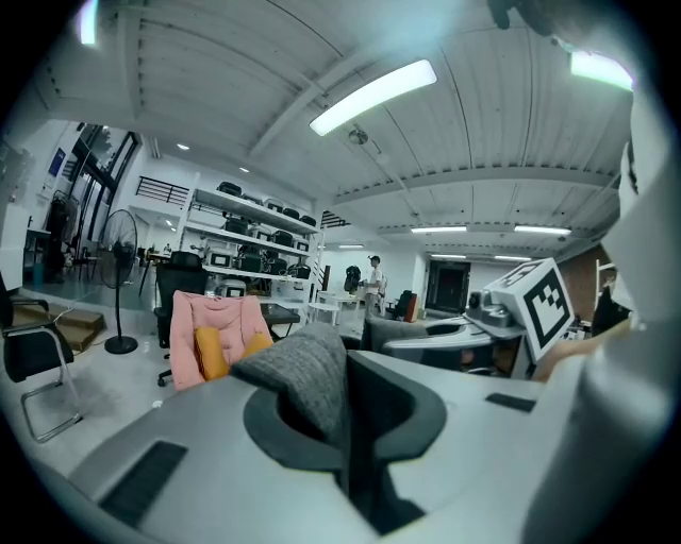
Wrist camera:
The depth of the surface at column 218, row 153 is 171 centimeters.
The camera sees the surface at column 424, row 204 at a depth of 303 centimeters.
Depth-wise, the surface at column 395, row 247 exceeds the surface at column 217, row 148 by 370 centimeters.
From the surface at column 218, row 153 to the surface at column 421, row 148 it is 286 centimeters.
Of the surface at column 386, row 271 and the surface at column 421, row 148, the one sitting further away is the surface at column 386, row 271.
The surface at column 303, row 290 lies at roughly 259 centimeters from the camera.
